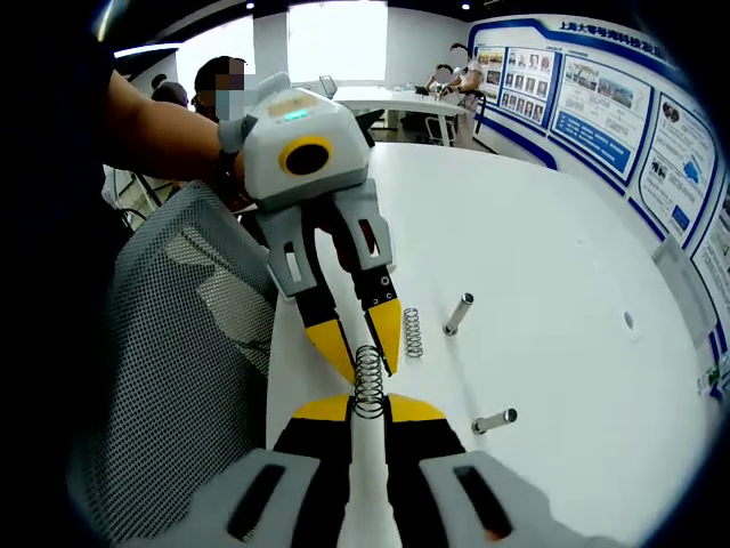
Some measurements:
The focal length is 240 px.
| the pin at (456, 312) camera range | 21.9 cm. |
| pixel (399, 309) vs pixel (480, 243) nearer camera | Pixel (399, 309). |
| depth at pixel (262, 322) | 27.2 cm. |
| pixel (534, 384) camera depth | 20.1 cm. |
